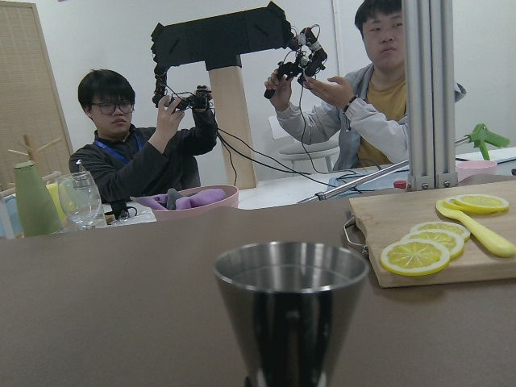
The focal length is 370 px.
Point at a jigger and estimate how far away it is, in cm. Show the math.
Position in the image: (291, 293)
Edge pixels: (228, 314), (351, 314)
Span in the image = 351 - 228 = 123 px
Real span ≈ 3.9 cm
Distance from the camera = focal length × real span / span in the image = 370 × 3.9 / 123 = 11.7 cm
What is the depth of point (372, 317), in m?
0.306
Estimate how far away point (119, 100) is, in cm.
125.3
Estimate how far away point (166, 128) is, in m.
1.157
